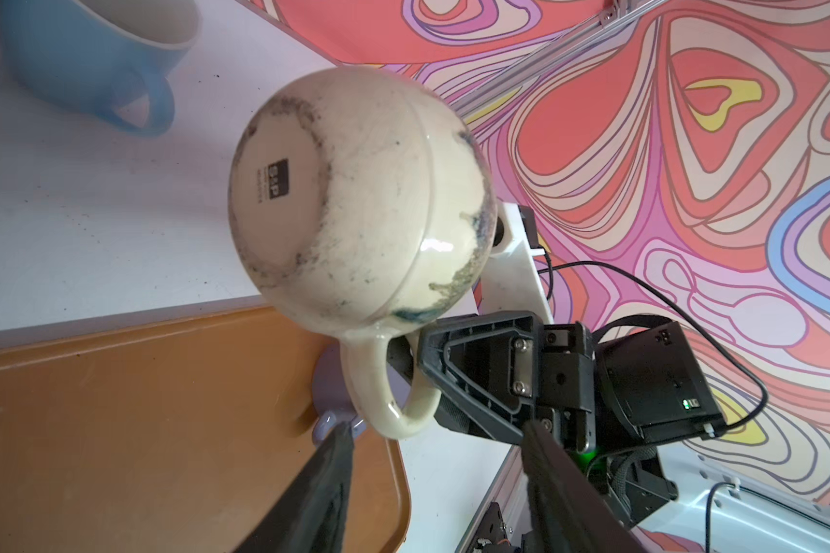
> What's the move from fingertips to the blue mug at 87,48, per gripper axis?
0.199m left, 0.105m up and 0.152m forward
